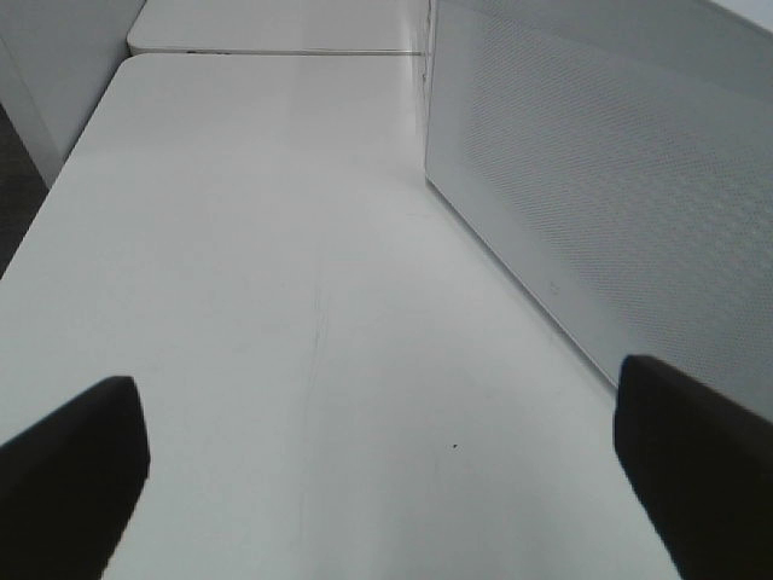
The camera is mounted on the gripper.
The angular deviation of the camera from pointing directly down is 39 degrees.
